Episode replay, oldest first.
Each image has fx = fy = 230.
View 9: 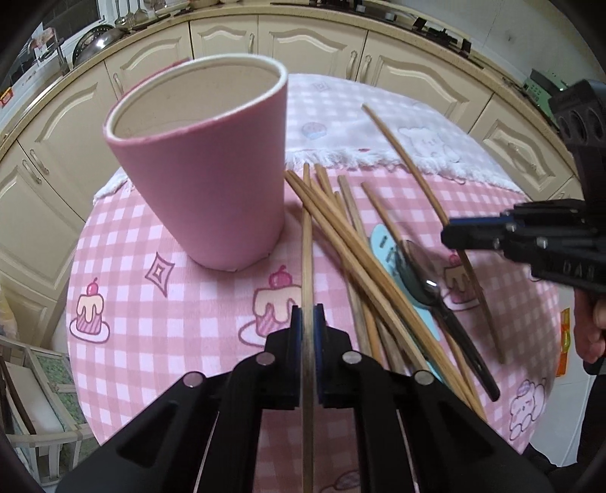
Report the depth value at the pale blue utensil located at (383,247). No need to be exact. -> The camera is 17 cm from the pale blue utensil located at (383,247).
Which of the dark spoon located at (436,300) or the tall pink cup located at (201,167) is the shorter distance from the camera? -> The tall pink cup is closer.
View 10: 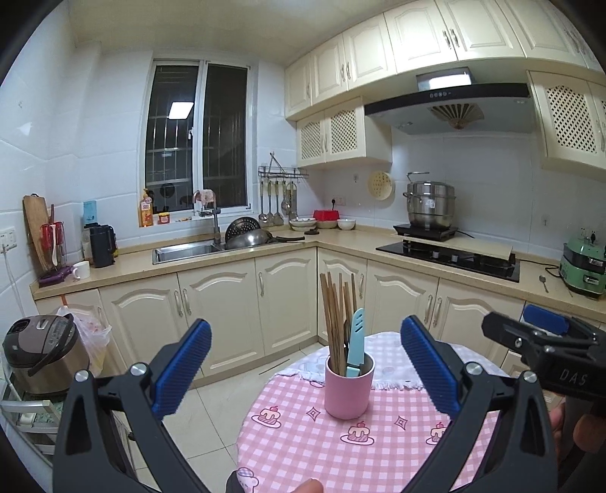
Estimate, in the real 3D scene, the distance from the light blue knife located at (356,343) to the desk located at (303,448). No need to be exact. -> Best guess: 20 cm.
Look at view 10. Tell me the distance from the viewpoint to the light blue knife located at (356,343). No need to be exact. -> Approximately 37 cm.
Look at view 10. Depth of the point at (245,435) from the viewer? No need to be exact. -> The depth is 29 cm.
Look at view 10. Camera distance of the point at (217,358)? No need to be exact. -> The camera is 121 cm from the point at (217,358).
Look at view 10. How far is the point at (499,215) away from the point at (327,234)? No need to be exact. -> Around 121 cm, point to point.
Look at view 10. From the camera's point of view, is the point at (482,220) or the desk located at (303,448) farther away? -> The point at (482,220) lies farther out.
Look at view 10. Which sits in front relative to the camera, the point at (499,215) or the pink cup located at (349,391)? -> The pink cup located at (349,391) is nearer.
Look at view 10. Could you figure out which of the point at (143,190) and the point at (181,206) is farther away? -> Probably the point at (181,206).
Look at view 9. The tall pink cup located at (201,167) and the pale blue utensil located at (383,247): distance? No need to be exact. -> Just about 14 cm.
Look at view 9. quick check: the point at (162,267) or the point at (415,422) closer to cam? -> Closer: the point at (415,422)
